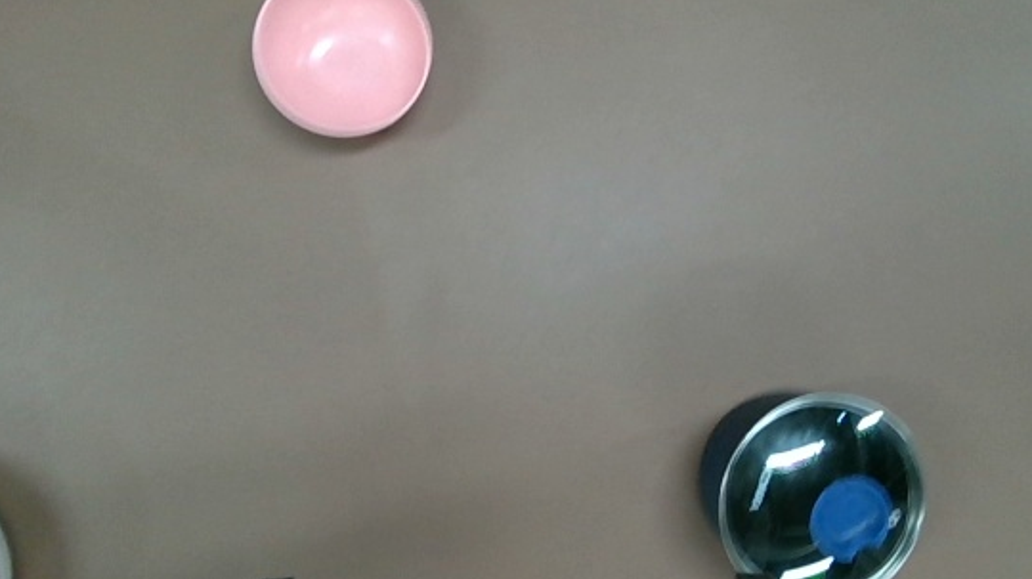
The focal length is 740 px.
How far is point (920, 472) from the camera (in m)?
0.599
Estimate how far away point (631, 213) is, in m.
0.646
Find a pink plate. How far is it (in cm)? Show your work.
Location: (343, 29)
Edge pixels: (253, 47), (430, 47)
Size in pixels = 430 − 253 = 177 px
True size ≈ 13.6 cm
Distance from the camera = focal length × true size / size in pixels = 740 × 13.6 / 177 = 56.9 cm
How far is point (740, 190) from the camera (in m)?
0.654
